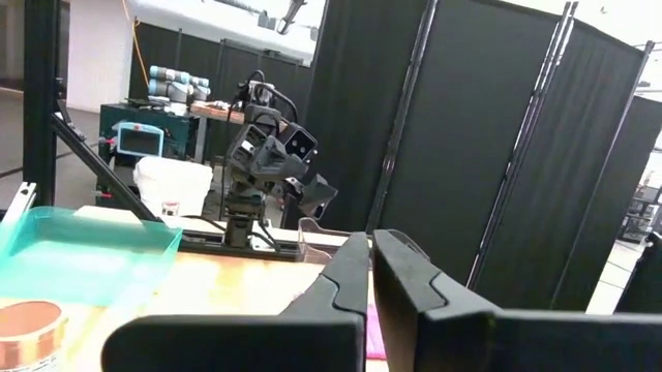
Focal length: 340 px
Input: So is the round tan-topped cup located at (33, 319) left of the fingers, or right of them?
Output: Compared with the jaws, the round tan-topped cup located at (33, 319) is off to the left.
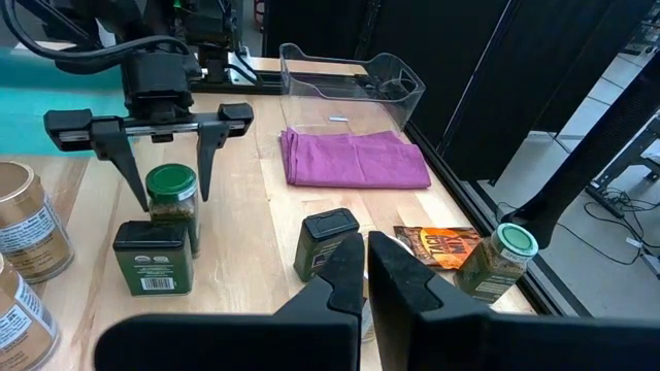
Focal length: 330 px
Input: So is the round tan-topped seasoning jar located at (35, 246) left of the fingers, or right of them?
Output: Compared with the jaws, the round tan-topped seasoning jar located at (35, 246) is off to the left.
